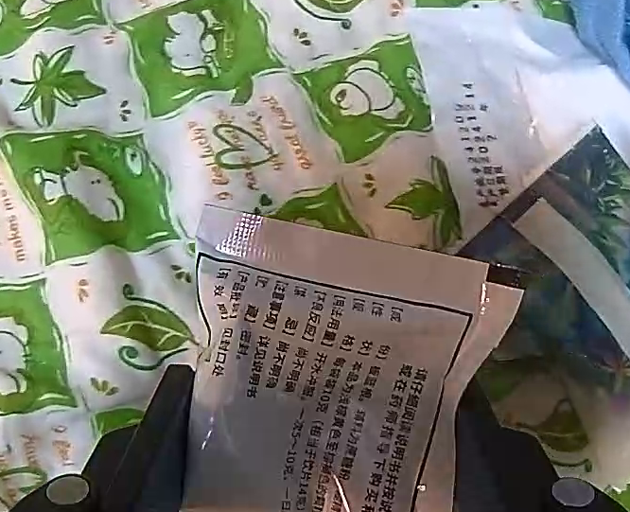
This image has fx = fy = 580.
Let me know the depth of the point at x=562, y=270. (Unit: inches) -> 5.7
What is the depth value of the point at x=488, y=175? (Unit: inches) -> 6.5
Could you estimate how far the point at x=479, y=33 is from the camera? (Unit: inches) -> 7.1
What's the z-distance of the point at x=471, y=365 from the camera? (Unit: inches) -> 4.3
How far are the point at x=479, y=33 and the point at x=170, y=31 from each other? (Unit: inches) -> 3.9
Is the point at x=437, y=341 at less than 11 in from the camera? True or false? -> True.
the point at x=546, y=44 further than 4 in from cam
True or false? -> True.
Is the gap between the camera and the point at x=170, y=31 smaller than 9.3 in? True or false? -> True.
